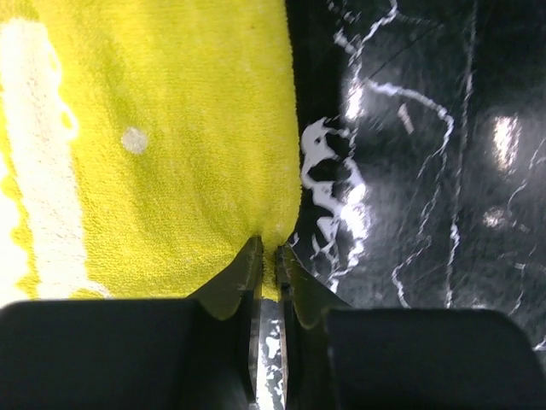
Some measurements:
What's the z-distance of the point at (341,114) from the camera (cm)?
roughly 12.9 cm
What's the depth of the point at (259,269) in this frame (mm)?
roughly 127 mm
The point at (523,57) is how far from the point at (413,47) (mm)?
roughly 39 mm
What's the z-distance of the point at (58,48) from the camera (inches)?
roughly 4.5 in
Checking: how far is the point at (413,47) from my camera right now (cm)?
roughly 11.9 cm
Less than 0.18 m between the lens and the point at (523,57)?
yes
